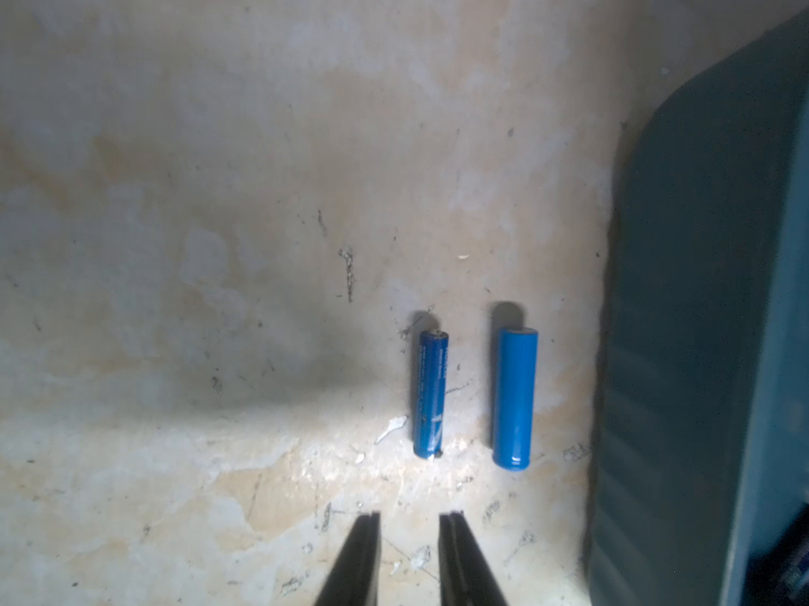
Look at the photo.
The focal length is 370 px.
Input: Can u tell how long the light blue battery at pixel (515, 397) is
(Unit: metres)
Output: Looks like 0.049 m.
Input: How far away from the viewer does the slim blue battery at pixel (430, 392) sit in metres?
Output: I'd say 0.126 m.
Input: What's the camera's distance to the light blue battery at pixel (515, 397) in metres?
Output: 0.129 m or so.
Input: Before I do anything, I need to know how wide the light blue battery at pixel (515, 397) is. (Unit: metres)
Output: 0.014 m or so.
